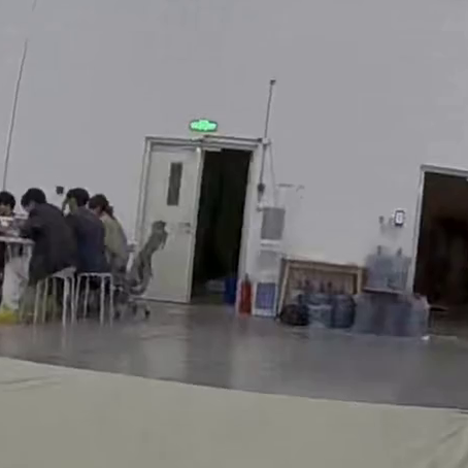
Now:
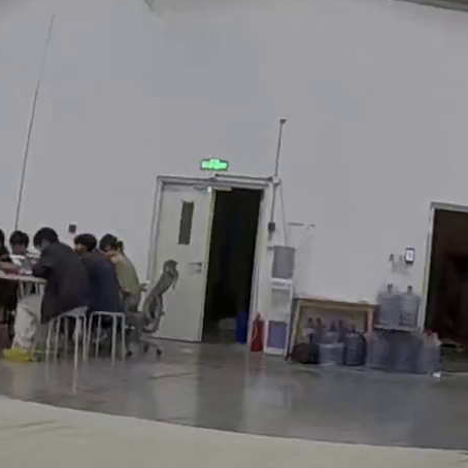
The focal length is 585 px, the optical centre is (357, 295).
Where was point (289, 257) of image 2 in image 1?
[278, 218]
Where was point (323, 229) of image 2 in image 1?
[311, 190]
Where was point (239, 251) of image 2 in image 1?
[228, 212]
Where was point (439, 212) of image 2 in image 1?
[429, 175]
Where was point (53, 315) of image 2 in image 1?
[41, 277]
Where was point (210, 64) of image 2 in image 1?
[200, 24]
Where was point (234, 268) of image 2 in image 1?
[223, 229]
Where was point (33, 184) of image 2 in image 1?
[20, 146]
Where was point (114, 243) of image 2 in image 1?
[103, 204]
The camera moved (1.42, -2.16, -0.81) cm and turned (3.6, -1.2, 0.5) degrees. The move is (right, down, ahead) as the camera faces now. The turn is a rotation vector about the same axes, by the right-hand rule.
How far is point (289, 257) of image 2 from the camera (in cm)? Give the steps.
Match in image 1: (278, 218)
Lens distortion: small
Corrected for the turn = (278, 218) rotated by (-3.6, 1.2, -0.5) degrees = (290, 256)
Disparity in x = 290 − 289 = 1 px, too small to triangulate
Depth ≈ 711.7 cm
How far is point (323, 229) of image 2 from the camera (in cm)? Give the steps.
Match in image 1: (311, 190)
Lens distortion: small
Corrected for the turn = (311, 190) rotated by (-3.6, 1.2, -0.5) degrees = (323, 228)
Disparity in y = 228 − 229 = -1 px, too small to triangulate
Depth ≈ 729.4 cm
